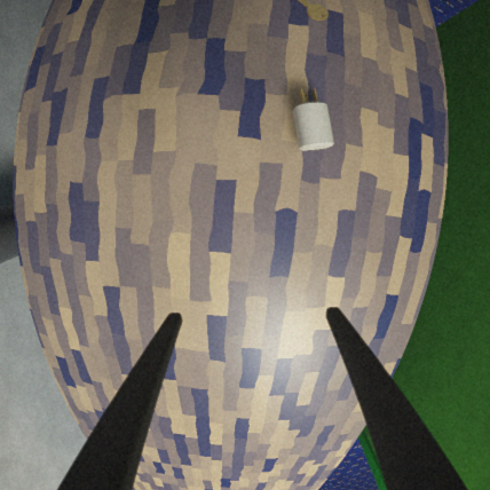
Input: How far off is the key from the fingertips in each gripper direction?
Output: right 73 millimeters, then up 270 millimeters, then forward 158 millimeters
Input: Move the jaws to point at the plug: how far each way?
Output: right 53 millimeters, then up 115 millimeters
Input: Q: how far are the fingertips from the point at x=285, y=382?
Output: about 228 millimeters
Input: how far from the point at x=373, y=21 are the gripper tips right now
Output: about 356 millimeters
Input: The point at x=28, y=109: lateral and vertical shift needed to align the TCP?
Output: left 294 millimeters, then up 180 millimeters
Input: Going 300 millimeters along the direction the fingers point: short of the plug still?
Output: no
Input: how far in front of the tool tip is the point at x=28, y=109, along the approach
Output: about 139 millimeters
